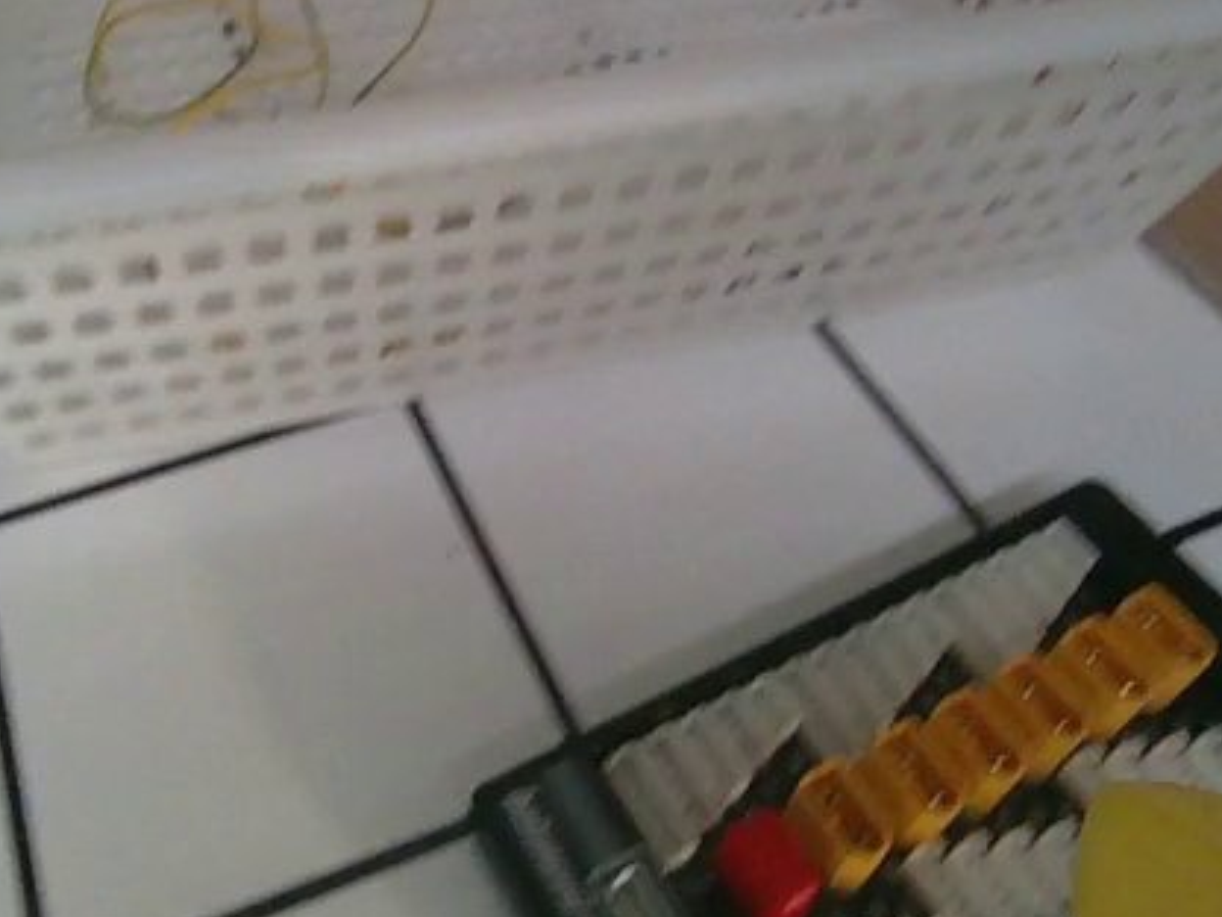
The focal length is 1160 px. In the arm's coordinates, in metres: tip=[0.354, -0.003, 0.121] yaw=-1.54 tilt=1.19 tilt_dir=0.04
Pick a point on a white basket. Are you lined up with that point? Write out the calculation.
White basket: pixel (500, 213)
Spot straight below the gripper: below the image
Offset right in the image ≈ 0.002 m
Offset up in the image ≈ 0.122 m
Image right, in the arm's axes = (cos(yaw), sin(yaw)) = (cos(-1.54), sin(-1.54)) = (0.031, -1.000)
Image up, in the arm's axes = (-sin(yaw), cos(yaw)) = (1.000, 0.031)
Move = offset right × image right + offset up × image up = 0.002 × (0.031, -1.000) + 0.122 × (1.000, 0.031) = (0.122, 0.002) m
New position = tip + move = (0.354, -0.003) + (0.122, 0.002) = (0.476, -0.001) m
Length of the move = √(0.122² + 0.002²) = 0.122 m
Lined up (within 0.02 m)? 0.122 ≥ 0.02, so no
